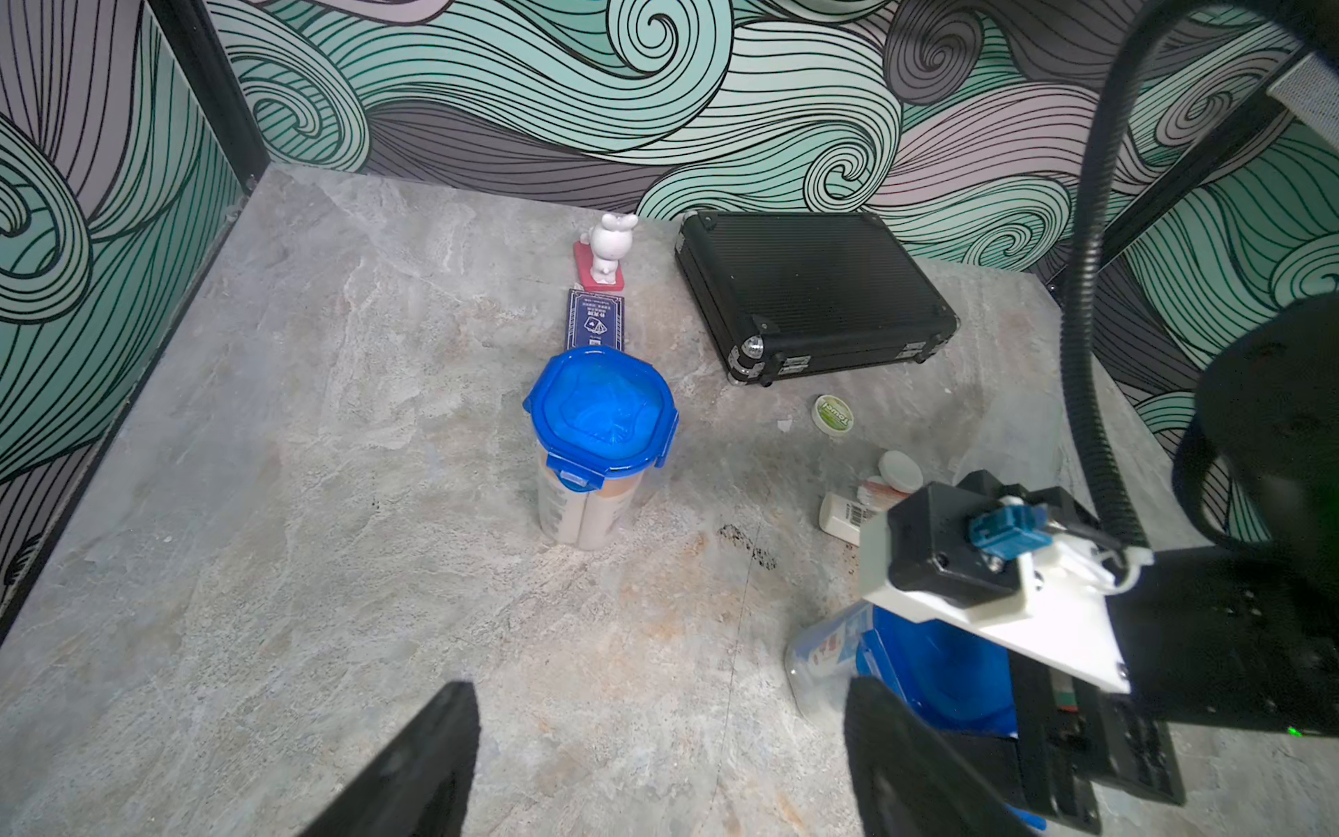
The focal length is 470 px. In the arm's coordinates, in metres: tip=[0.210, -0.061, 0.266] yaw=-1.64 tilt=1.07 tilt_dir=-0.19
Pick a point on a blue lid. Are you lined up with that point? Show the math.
Blue lid: at (602, 411)
Going straight down, the gripper lands at: (570, 741)
Gap right in the picture ~ -0.006 m (measured parallel to the ground, though from here the point appears right of the landing spot)
Gap up in the picture ~ 0.149 m
Picture right, in the arm's axes = (cos(yaw), sin(yaw)) = (cos(-1.64), sin(-1.64)) = (-0.069, -0.998)
Picture up, in the arm's axes = (-sin(yaw), cos(yaw)) = (0.998, -0.069)
Move = gap right * picture right + gap up * picture up = -0.006 * (-0.069, -0.998) + 0.149 * (0.998, -0.069) = (0.149, -0.004) m
New position = tip + move = (0.210, -0.061) + (0.149, -0.004) = (0.359, -0.065) m
Length of the move = sqrt(0.149**2 + (-0.004)**2) = 0.149 m
Lined up (within 0.02 m)? 0.149 >= 0.02, so no
